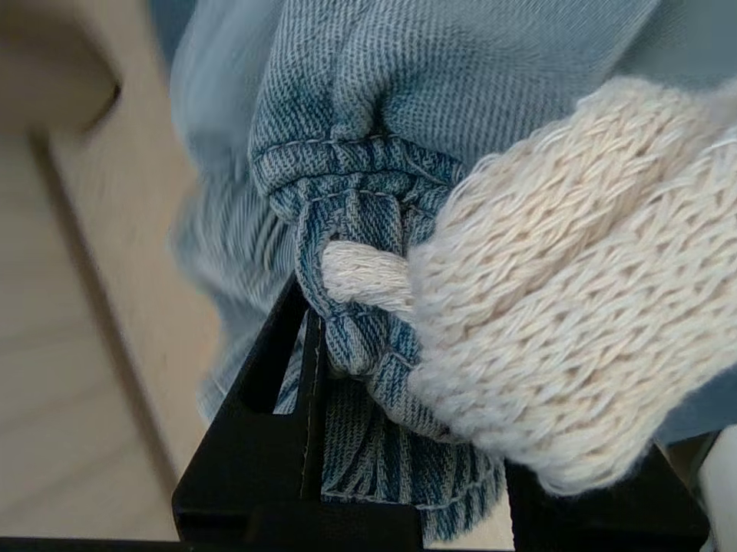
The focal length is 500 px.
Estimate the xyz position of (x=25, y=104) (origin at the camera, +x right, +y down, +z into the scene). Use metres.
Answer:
(-0.653, -0.327, 0.946)

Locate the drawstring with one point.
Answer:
[605, 276]

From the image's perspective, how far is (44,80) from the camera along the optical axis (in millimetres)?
927

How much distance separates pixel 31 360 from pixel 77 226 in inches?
14.25

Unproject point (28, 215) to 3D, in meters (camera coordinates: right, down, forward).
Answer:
(-0.752, -0.133, 1.095)

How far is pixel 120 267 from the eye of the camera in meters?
1.177

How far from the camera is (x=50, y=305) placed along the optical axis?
1.073 meters

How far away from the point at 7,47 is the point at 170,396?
75.7 cm

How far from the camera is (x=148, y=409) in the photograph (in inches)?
46.63

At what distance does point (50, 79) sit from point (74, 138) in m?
0.236

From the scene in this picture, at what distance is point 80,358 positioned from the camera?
1088 mm

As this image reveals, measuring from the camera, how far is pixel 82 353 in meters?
1.096

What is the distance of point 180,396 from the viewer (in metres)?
1.144

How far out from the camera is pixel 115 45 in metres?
1.064

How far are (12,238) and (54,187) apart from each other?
0.616ft
